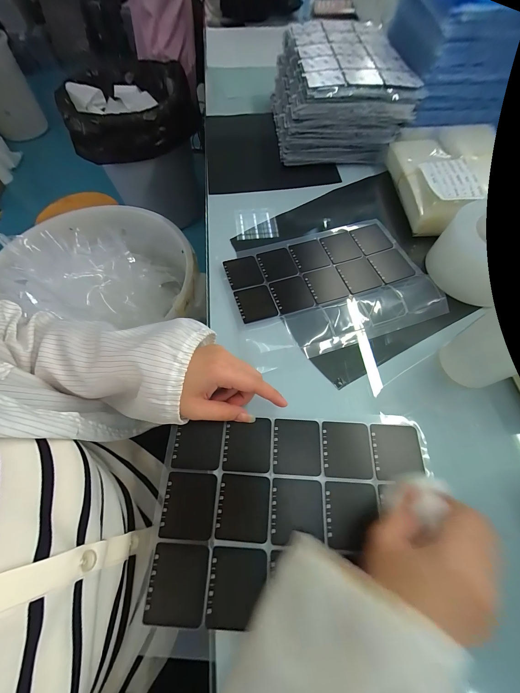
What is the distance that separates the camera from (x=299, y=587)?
0.197 m

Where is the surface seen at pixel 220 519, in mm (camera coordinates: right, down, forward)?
(-37, 166, 249)

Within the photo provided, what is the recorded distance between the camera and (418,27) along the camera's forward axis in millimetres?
531

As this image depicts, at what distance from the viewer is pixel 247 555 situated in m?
0.238

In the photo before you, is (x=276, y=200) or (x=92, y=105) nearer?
(x=276, y=200)

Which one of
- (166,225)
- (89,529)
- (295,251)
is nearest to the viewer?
(89,529)

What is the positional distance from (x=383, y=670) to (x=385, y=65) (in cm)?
70.5

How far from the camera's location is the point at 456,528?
20.0 cm

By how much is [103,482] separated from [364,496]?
269 mm

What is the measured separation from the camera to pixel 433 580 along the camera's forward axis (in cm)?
18.6

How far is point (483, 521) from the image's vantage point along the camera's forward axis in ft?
0.654

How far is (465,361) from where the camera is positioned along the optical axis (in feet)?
0.979

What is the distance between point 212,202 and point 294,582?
52.6 cm

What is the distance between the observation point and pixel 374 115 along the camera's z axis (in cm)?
41.6

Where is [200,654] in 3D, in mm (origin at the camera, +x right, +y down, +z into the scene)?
(-66, 346, 292)

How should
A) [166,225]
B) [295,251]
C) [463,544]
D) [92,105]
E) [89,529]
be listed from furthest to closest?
[92,105], [166,225], [295,251], [89,529], [463,544]

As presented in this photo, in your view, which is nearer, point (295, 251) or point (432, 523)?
point (432, 523)

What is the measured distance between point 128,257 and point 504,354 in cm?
78.5

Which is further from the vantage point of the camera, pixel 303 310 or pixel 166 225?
pixel 166 225

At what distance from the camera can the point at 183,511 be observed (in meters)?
0.252

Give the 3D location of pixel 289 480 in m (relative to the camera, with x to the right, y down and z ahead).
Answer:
(0.030, 0.136, 0.264)

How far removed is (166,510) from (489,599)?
25.6 cm

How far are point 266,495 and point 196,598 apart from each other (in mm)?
98
